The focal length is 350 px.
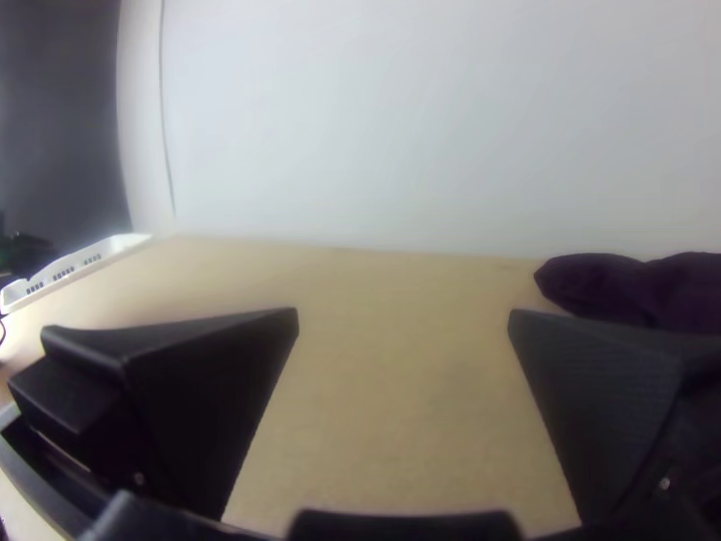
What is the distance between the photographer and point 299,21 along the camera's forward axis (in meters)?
0.656

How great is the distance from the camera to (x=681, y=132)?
1.359 feet

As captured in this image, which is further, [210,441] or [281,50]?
[281,50]

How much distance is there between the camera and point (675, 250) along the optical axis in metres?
0.514

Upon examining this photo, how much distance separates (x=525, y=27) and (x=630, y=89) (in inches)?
9.61

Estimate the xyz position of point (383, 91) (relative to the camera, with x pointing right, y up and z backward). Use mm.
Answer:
(40, 372, -650)

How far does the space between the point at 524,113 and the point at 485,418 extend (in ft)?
1.840

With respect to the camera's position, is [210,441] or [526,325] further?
[526,325]

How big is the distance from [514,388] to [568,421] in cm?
21.5

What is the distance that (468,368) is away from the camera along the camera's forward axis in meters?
0.299

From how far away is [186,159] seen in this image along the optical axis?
105.1 cm

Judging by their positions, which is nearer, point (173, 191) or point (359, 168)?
point (359, 168)

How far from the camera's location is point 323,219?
2.820 feet

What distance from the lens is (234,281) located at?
56.1 centimetres

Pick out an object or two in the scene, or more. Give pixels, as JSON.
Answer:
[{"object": "dark cloth", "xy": [656, 290]}]

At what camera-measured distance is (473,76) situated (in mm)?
559

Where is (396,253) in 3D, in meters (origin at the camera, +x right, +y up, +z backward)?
(0.062, 0.029, -0.596)

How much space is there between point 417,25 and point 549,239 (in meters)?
0.526
